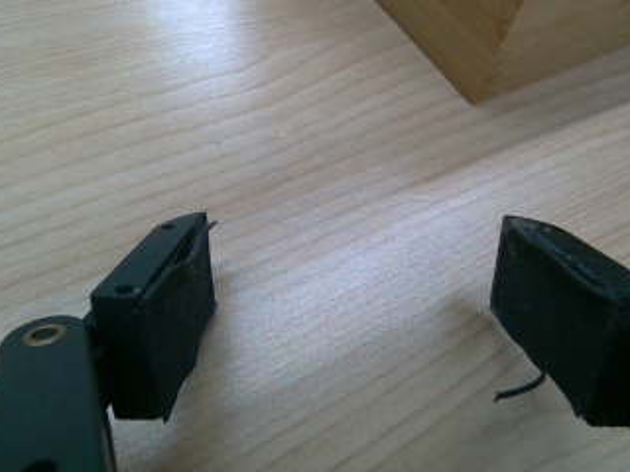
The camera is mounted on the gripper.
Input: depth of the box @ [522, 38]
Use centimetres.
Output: The camera is 12.5 cm from the box @ [522, 38].
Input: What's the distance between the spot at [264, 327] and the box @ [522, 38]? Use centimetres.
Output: ~11.0 cm
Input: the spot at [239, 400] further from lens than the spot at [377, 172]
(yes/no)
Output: No.
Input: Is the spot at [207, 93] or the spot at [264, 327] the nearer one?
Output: The spot at [264, 327] is nearer the lens.
